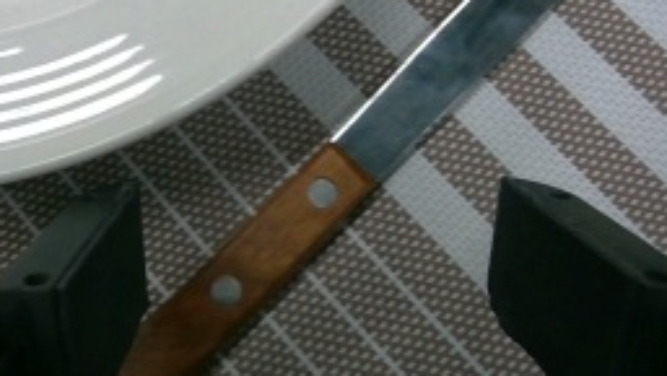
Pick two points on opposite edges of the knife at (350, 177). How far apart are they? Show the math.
Physical size ≈ 1.5 cm
Opposite edges: (319, 147), (368, 194)
Size in the image = √((368 − 319)² + (194 − 147)²) = 68 px
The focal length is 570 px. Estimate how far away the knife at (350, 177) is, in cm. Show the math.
Distance from the camera = focal length × physical size ÷ size in the image = 570 × 1.5 ÷ 68 = 12.6 cm
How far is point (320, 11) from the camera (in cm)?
10.0
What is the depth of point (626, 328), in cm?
6.6
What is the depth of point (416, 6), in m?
0.130
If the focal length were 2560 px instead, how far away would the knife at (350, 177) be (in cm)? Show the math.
Distance from the camera = focal length × physical size ÷ size in the image = 2560 × 1.5 ÷ 68 = 56.5 cm
